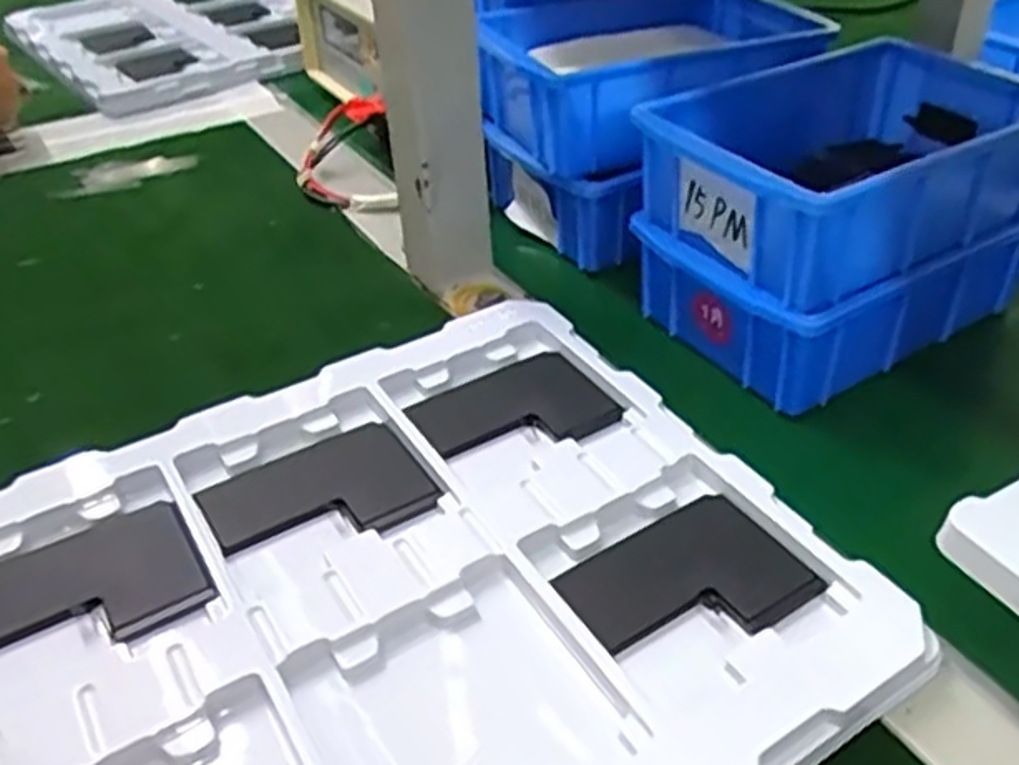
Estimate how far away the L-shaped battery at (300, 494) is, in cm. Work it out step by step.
Edges: (216, 541), (416, 460)
Physical size: about 9.5 cm
Apparent size = sqrt((416 - 216)^2 + (541 - 460)^2) = 216 px
Focal length: about 940 px
Distance from the camera = focal length * physical size / apparent size = 940 * 9.5 / 216 = 41.3 cm
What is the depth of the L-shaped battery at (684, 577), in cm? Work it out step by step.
Edges: (551, 581), (825, 588)
Physical size: about 10.8 cm
Apparent size = sqrt((825 - 551)^2 + (588 - 581)^2) = 274 px
Distance from the camera = focal length * physical size / apparent size = 940 * 10.8 / 274 = 37.1 cm
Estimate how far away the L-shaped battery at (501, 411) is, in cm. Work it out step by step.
Edges: (428, 441), (600, 387)
Physical size: about 8.8 cm
Apparent size = sqrt((600 - 428)^2 + (441 - 387)^2) = 180 px
Distance from the camera = focal length * physical size / apparent size = 940 * 8.8 / 180 = 46.0 cm
